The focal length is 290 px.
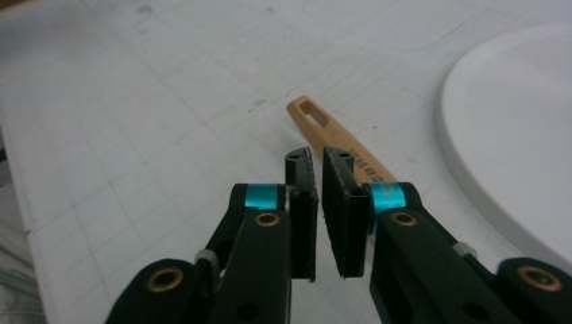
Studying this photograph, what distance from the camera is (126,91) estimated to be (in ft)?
0.76

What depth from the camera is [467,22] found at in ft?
0.76

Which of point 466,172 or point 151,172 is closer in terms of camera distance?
point 466,172

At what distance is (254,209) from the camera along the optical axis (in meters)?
0.08

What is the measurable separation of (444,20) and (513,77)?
91mm

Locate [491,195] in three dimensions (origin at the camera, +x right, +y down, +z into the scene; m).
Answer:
(0.093, 0.015, 0.131)

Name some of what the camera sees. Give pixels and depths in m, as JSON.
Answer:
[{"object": "wooden handle", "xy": [331, 135], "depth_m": 0.154}]

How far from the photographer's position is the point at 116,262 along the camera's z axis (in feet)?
0.48

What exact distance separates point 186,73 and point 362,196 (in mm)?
204

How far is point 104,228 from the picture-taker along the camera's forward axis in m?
0.16

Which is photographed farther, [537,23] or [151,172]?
[537,23]

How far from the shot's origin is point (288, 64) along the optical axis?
0.23 m

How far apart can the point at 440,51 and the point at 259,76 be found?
13.4cm

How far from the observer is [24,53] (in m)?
0.29

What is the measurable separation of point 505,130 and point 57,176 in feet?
0.87

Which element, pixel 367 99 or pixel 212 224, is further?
pixel 367 99

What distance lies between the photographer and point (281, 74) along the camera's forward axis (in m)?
0.22

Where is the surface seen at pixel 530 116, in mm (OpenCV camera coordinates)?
(130, -24, 153)
